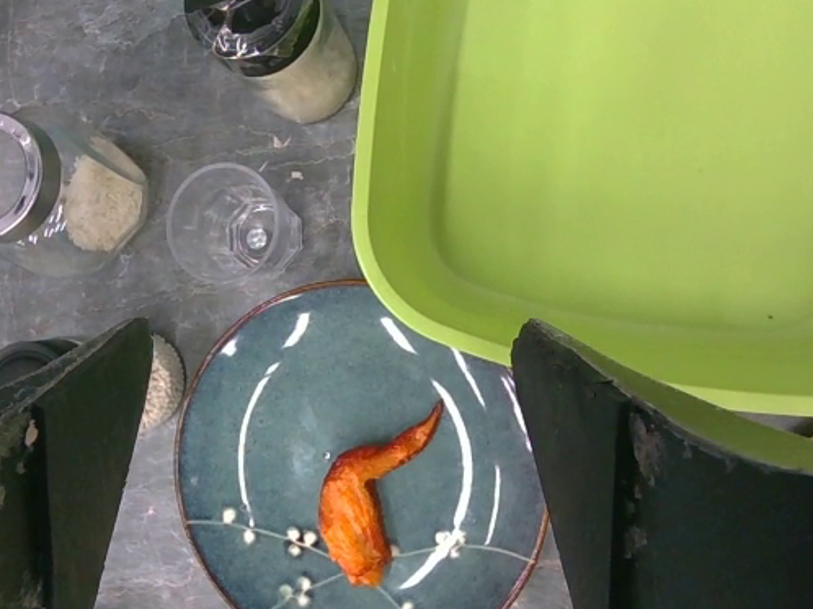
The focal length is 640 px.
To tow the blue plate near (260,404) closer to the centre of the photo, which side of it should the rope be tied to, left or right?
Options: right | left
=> right
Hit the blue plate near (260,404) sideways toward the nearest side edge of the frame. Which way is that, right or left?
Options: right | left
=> left
